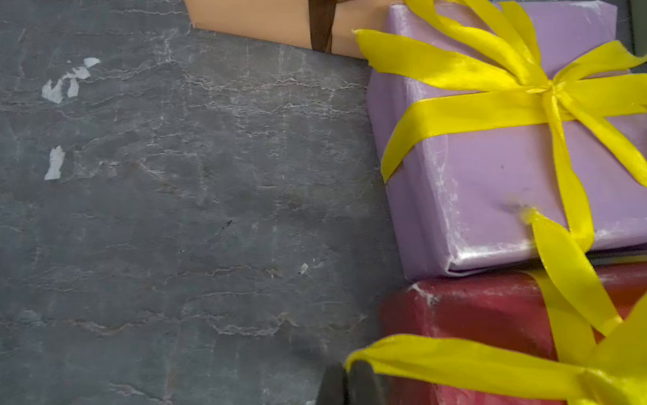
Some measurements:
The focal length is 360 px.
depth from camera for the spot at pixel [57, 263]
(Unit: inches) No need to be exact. It's about 8 in away.
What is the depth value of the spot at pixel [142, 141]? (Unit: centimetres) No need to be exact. The depth is 23 cm.
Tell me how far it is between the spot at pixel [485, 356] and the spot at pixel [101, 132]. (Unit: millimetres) I'd say 239 mm.
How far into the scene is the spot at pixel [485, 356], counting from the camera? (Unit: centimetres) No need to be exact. 13 cm.
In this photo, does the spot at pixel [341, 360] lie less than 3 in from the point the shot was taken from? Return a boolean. False
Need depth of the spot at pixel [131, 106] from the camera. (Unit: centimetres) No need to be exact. It's 23 cm away.
